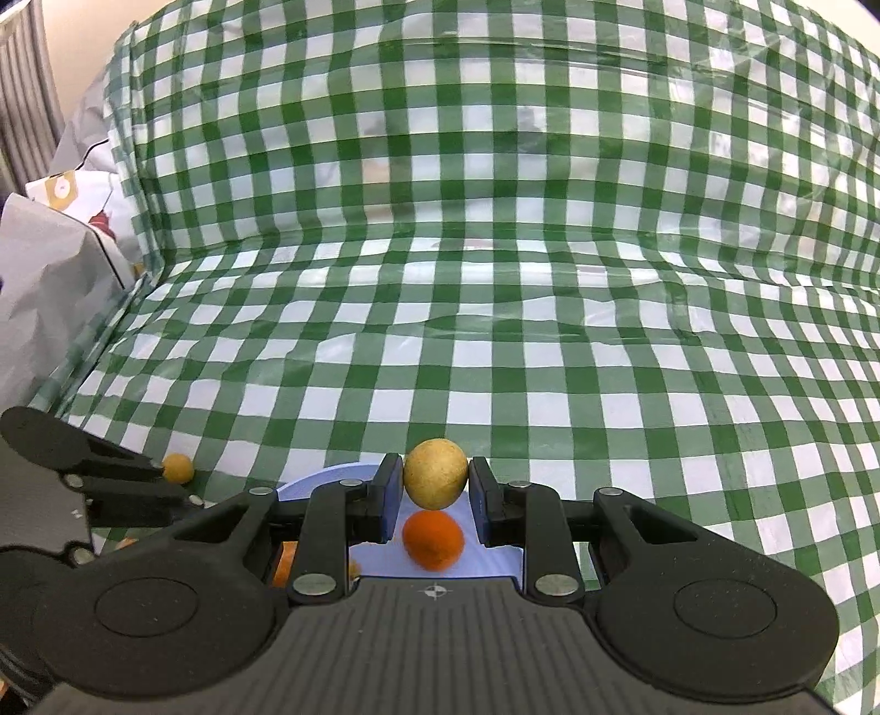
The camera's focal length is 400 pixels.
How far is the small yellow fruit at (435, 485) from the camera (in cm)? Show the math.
Actual size ≈ 2.3 cm
Opposite edges: (435, 439), (435, 510)
Apparent size = 510 − 439 = 71 px
Depth = focal length × actual size ÷ apparent size = 400 × 2.3 ÷ 71 = 13.0 cm
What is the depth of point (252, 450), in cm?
29.6
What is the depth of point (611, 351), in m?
0.360
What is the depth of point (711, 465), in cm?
26.0
